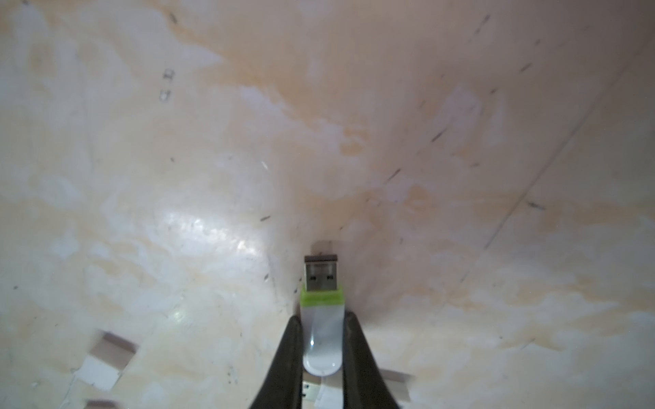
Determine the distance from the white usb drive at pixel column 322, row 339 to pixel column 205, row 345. approximately 5.5 cm
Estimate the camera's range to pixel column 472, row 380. approximately 10.9 cm
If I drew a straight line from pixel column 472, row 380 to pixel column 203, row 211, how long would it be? approximately 14.0 cm
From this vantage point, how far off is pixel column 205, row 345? approximately 10.3 cm
